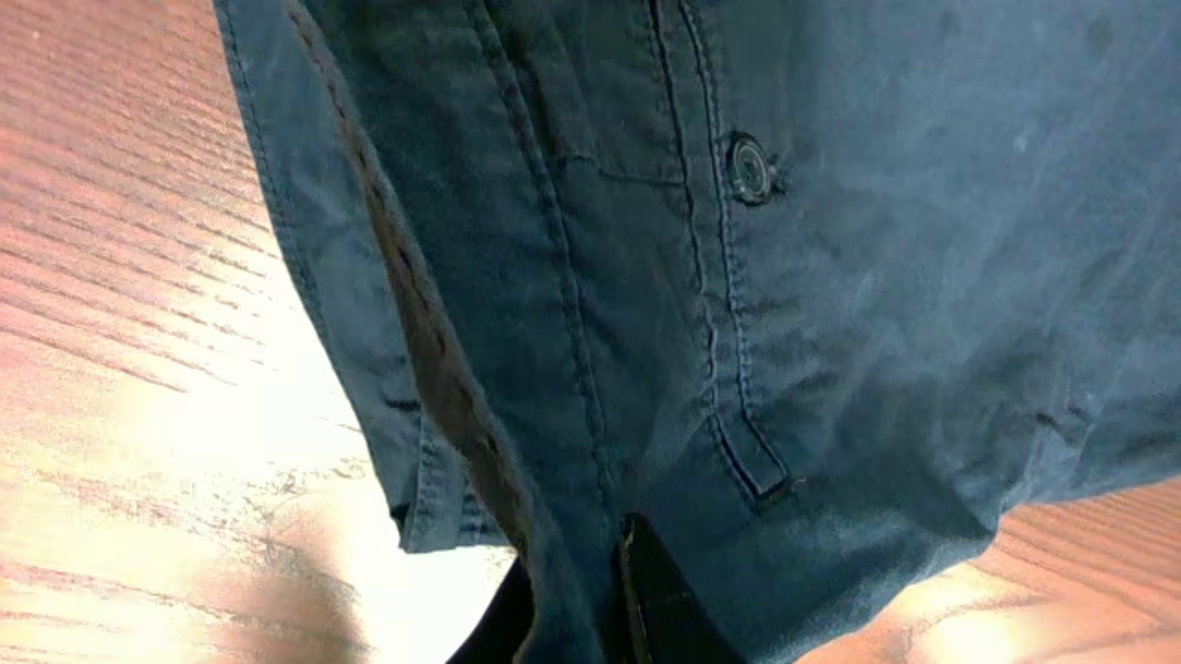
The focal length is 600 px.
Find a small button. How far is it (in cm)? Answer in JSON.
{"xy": [751, 177], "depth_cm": 19.2}
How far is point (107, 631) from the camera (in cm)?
19.3
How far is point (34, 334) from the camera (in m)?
0.160
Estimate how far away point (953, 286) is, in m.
0.228
